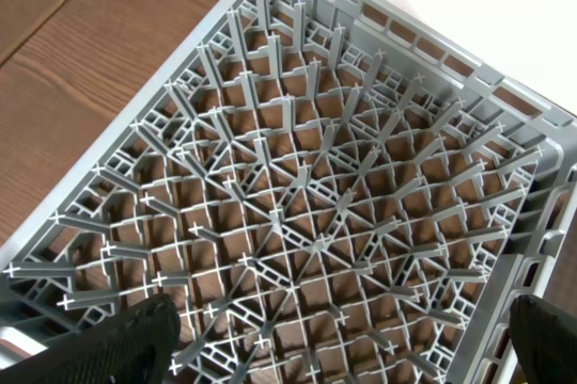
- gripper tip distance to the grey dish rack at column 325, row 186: 34.3 centimetres
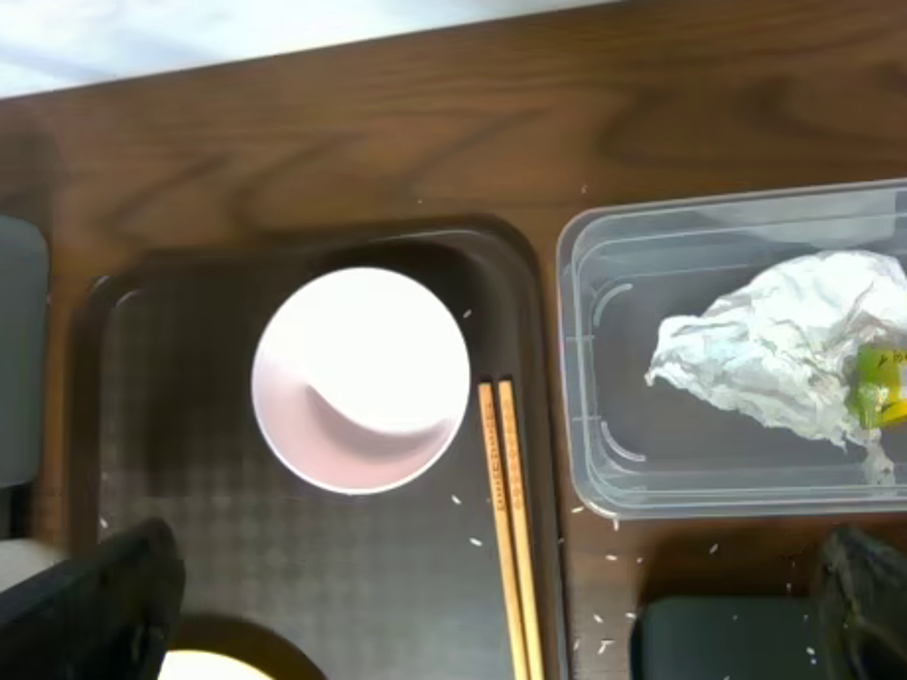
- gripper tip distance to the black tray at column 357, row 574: 30.7 centimetres
